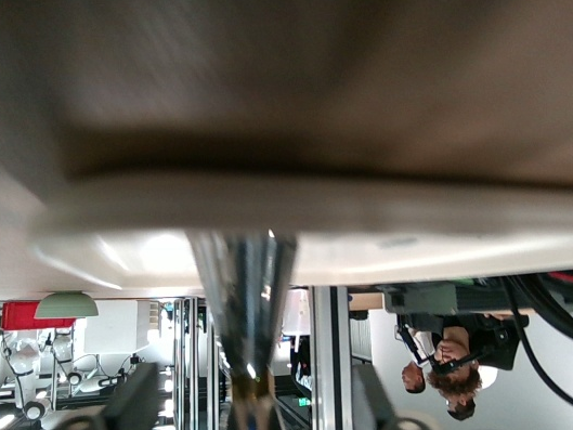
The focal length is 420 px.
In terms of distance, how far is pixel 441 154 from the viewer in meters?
0.082

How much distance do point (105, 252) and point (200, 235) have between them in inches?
3.11

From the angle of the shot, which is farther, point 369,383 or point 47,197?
point 369,383

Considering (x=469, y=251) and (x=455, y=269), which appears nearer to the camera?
(x=469, y=251)

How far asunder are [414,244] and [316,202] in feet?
0.544

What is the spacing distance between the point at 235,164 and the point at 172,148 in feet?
0.043

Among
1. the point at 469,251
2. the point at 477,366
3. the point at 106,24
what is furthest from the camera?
the point at 477,366

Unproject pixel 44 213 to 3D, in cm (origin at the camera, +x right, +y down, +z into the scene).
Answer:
(-4.8, 0.0, 8.3)

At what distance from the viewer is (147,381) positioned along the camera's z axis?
14.0 centimetres

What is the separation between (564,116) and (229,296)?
3.39 inches

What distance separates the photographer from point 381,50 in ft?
0.169

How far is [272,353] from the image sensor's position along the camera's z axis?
0.128 metres

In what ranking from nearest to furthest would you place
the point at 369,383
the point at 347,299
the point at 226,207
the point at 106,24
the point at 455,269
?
1. the point at 106,24
2. the point at 226,207
3. the point at 369,383
4. the point at 455,269
5. the point at 347,299

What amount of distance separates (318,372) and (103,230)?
479 millimetres

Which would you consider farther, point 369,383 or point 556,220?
point 369,383

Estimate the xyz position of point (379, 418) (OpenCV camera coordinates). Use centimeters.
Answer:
(2.6, 5.8, 11.6)

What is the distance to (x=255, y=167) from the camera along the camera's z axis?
0.085m

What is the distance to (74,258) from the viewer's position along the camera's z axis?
0.106 meters

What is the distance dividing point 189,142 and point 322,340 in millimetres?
474

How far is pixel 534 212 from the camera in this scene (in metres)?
0.102

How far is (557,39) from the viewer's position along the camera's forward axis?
5.0 centimetres

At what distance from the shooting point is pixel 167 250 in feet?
0.593

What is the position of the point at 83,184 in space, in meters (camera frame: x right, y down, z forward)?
(-0.042, -0.006, 0.087)
